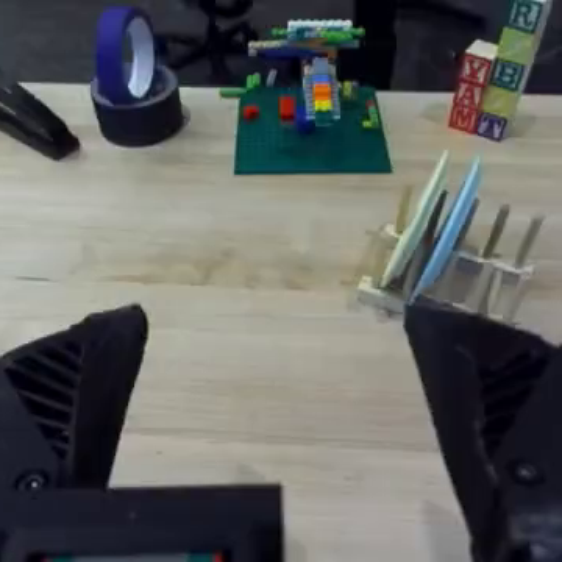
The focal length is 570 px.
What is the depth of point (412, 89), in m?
2.23
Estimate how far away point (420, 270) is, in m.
0.41
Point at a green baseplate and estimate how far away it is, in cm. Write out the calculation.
Position in the image: (344, 149)
Edges: (238, 130), (381, 130)
Apparent span = 381 − 238 = 143 px
Physical span ≈ 15.7 cm
Depth = focal length × physical span / apparent span = 570 × 15.7 / 143 = 62.6 cm
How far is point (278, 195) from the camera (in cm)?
55.9
